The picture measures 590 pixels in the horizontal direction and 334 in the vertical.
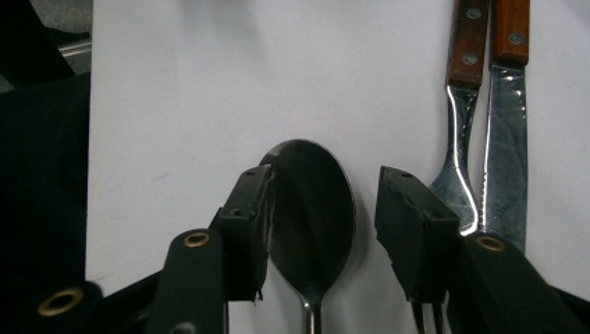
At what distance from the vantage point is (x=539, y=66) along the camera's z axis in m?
0.134

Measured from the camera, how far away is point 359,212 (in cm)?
11.2

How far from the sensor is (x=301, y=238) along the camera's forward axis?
86 mm

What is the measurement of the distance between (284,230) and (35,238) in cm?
19.0

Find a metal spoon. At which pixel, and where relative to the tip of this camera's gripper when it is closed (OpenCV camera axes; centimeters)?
[313, 209], offset (-0.3, 0.6, -2.6)

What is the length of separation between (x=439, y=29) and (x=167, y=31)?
5.39 inches

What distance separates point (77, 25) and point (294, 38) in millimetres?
1261

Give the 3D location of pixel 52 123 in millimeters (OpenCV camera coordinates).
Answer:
(-164, -30, 203)

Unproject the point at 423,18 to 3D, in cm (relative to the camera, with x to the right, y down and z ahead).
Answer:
(6.4, -7.4, 15.0)

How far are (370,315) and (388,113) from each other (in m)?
0.079

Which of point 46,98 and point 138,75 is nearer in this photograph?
point 138,75

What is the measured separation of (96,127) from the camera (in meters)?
0.134

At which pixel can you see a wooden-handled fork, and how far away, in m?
(454, 139), 0.117 m

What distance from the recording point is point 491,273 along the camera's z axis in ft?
0.177

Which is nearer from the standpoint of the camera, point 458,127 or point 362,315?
point 362,315

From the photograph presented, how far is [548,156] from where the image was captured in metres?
0.116

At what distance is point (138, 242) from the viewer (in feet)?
0.368

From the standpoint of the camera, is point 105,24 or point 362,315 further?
point 105,24

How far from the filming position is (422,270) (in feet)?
0.213
